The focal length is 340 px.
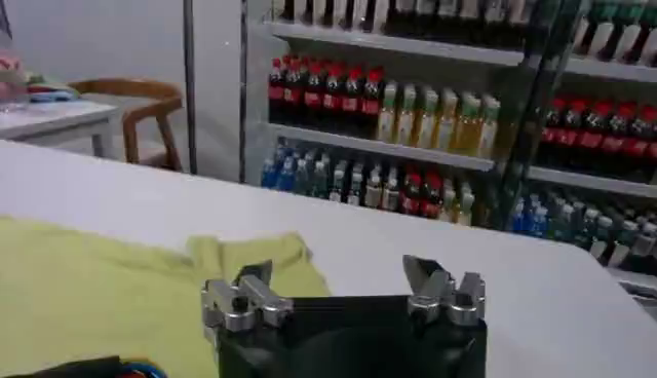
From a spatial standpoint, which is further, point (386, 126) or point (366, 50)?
point (366, 50)

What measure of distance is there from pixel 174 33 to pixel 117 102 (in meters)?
0.53

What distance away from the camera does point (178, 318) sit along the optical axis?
0.32 meters

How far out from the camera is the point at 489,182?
1.25 meters

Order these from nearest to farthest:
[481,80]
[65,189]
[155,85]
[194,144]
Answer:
[65,189]
[481,80]
[155,85]
[194,144]

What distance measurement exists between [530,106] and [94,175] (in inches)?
45.38

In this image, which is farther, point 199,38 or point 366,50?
point 199,38

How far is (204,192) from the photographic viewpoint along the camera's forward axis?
0.57 metres

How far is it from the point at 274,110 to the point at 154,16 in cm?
112.2

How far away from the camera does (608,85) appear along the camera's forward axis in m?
1.32

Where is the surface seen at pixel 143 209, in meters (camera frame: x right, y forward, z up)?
(-0.280, 0.499, -0.020)

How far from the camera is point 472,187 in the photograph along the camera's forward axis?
54.22 inches

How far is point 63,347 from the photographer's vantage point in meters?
0.28

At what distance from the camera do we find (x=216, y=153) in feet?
6.82

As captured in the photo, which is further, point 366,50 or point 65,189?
point 366,50

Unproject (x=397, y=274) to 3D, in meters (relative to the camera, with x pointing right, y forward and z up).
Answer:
(0.081, 0.424, -0.098)

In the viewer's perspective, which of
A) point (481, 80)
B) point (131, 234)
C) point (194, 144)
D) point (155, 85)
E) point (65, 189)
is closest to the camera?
point (131, 234)

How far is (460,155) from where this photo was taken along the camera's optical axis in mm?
1226

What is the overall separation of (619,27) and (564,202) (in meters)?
0.59

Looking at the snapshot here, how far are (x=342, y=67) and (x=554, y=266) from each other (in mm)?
1104

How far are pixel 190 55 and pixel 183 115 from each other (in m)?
0.35

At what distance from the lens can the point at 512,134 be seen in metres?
1.10

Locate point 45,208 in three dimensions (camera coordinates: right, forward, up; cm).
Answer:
(-40.4, 47.3, -1.7)
